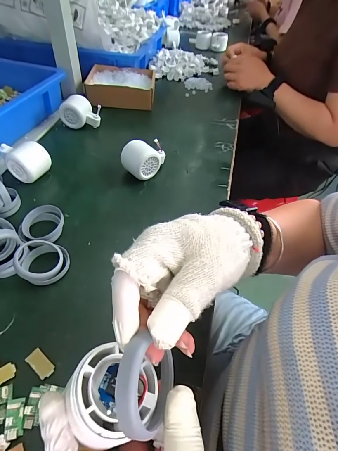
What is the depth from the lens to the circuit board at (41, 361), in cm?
28.1
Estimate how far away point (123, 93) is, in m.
0.668
